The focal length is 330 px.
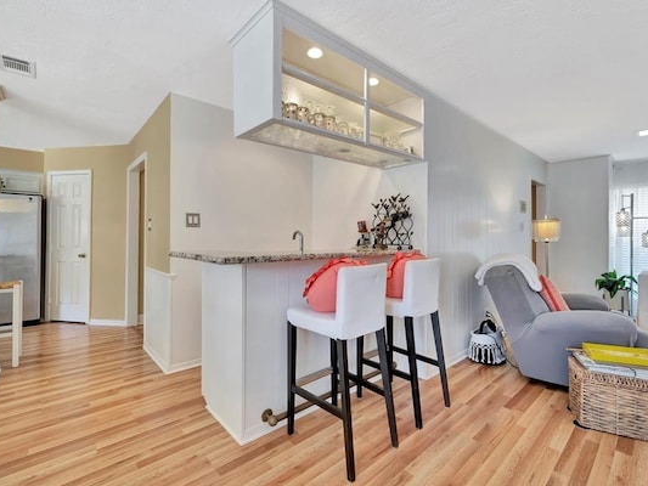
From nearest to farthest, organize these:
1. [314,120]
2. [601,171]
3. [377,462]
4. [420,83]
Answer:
[377,462]
[314,120]
[420,83]
[601,171]

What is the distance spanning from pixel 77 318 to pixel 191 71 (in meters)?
3.75

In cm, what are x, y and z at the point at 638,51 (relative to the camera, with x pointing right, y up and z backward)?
(201, 122, -215)

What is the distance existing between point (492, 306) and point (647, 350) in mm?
1616

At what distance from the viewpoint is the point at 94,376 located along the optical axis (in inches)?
107

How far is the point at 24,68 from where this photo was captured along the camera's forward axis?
2355 mm

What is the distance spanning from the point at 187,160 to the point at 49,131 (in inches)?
87.3

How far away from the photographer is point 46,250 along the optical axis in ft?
14.4

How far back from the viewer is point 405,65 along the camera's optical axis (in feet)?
7.68

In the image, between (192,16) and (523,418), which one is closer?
(192,16)

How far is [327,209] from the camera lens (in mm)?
3685

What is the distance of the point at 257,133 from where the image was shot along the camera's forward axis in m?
1.99

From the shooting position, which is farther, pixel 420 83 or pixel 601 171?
pixel 601 171

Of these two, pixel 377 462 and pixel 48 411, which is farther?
pixel 48 411

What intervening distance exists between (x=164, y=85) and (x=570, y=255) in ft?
18.6

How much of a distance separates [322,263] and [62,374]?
2396mm

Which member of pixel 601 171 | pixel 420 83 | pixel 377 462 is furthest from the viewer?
pixel 601 171

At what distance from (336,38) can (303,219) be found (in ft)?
6.53

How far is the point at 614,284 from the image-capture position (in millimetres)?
4450

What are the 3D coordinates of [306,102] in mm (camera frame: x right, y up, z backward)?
(-107, 871, -2058)

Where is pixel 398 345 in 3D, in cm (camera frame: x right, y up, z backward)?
(62, -85, -280)

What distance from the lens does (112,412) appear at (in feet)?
7.08

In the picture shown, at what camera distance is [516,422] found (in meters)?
2.12
